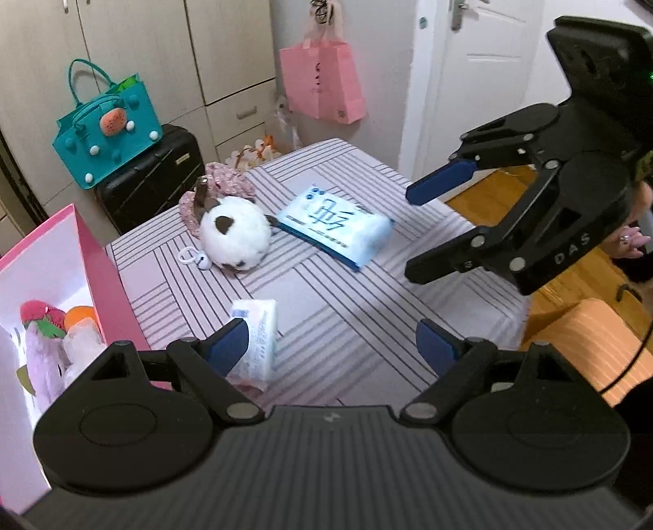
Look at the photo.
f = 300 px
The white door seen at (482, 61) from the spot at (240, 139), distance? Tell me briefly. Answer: Best guess: 101.6 cm.
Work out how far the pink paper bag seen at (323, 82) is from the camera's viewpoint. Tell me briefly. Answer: Approximately 87.3 cm.
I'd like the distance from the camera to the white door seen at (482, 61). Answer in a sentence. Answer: It's 83.2 cm away.
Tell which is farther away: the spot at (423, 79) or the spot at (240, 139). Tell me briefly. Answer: the spot at (240, 139)
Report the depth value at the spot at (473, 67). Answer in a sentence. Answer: The depth is 82.7 cm.
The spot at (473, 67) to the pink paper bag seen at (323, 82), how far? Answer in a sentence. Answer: It comes to 52.7 cm.
